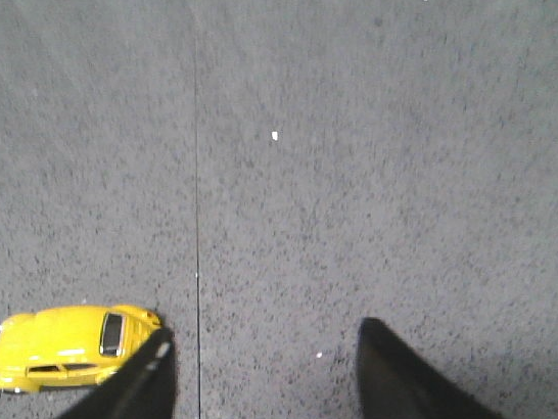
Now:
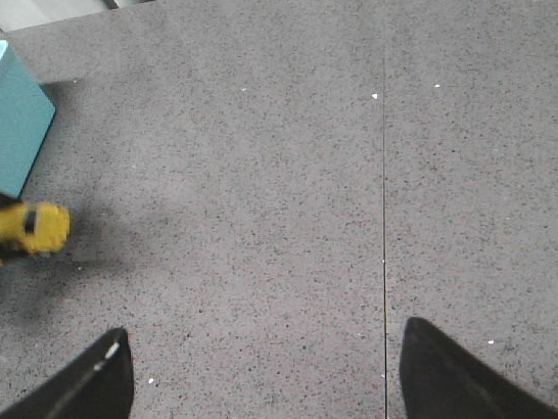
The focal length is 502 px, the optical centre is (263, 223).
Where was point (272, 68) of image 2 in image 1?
[69, 66]
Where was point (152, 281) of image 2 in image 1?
out of view
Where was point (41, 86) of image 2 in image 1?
out of view
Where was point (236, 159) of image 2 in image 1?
[21, 172]
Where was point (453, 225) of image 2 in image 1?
[272, 224]
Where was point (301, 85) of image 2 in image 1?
[103, 82]
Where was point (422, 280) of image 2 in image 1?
[241, 292]
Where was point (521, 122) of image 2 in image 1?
[337, 107]
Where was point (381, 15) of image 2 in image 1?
[191, 6]
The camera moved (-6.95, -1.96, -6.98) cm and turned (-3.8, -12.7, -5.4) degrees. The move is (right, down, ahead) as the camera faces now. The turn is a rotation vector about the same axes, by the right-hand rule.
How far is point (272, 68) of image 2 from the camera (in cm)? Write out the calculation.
In image 1: (69, 66)
Lens distortion: small
Without the rotation = (69, 66) rotated by (3.8, 12.7, 5.4) degrees = (202, 26)
Shift in x = 202 − 272 = -70 px
Pixels from centre = 202 − 263 = -61 px
Depth = (focal length × move right − pixels from centre × move ahead) ÷ shift = (502 × (-6.95) − (-61) × (-6.98)) ÷ (-70) = (-3488.9 − 425.78) ÷ (-70) = -3914.68 ÷ (-70) = 55.9 cm
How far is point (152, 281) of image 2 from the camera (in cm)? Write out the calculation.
In image 1: out of view, so can't triangulate
Estimated depth ≈ 47.1 cm
